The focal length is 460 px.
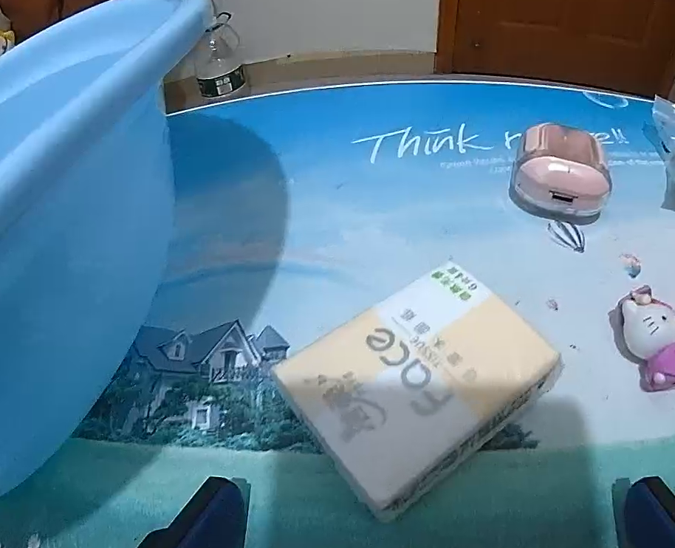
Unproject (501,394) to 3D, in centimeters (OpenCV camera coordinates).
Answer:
(4.0, 3.0, 10.4)

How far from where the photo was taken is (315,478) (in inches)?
4.62

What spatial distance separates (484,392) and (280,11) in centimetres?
156.7

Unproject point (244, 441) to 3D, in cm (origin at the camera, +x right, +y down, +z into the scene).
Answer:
(-2.9, 4.8, 12.8)

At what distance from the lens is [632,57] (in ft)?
4.16

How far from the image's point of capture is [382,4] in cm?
131.4

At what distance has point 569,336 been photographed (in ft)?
0.45

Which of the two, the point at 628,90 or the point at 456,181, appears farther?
the point at 628,90

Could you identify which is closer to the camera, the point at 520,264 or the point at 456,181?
the point at 520,264

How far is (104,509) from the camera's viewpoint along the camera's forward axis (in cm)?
11.7

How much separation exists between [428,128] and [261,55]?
4.809 ft

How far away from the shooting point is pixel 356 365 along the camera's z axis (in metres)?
0.11

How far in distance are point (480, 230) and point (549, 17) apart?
1.50 metres

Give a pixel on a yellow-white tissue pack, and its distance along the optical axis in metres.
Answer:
(416, 384), 0.108 metres

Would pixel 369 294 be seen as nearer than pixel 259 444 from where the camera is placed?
No

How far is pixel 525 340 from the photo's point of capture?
0.370 ft

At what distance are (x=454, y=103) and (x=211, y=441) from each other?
222 millimetres

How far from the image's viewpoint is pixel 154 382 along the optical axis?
0.15 meters

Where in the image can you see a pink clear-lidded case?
(563, 173)
